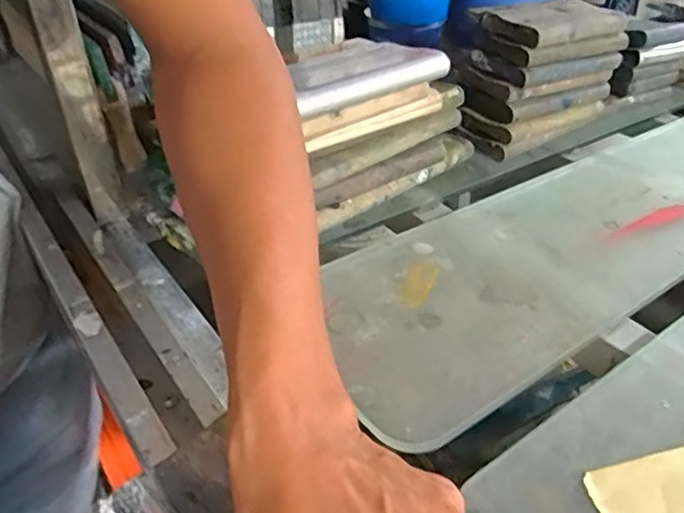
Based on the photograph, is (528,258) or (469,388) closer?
(469,388)

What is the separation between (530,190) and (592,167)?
0.308 ft

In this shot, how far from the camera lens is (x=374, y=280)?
51.1 centimetres

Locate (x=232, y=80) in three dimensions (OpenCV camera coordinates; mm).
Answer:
(-57, -94, 331)

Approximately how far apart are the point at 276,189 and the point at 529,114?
439 millimetres

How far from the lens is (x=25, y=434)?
1.999 ft

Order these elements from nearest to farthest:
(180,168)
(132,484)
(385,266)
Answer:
(132,484) → (180,168) → (385,266)

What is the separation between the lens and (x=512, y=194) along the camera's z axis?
0.628 m

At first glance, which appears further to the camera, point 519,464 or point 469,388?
point 469,388

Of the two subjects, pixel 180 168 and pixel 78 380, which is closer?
pixel 180 168

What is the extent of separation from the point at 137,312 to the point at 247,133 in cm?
18.5

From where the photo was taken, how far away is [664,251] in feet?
1.744

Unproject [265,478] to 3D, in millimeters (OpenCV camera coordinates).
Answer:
(-30, 89, 259)

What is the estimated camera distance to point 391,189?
0.609 metres

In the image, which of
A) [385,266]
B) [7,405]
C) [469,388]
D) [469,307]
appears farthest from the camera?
[7,405]

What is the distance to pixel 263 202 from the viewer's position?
314 mm

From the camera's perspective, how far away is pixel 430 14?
0.790m

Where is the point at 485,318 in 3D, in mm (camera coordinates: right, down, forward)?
(111, 47, 468)

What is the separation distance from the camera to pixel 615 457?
1.187ft

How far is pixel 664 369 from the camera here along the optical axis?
41.7cm

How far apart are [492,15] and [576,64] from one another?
0.113 metres

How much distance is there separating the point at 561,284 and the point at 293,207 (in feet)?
0.885

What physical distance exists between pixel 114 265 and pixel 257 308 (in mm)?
240
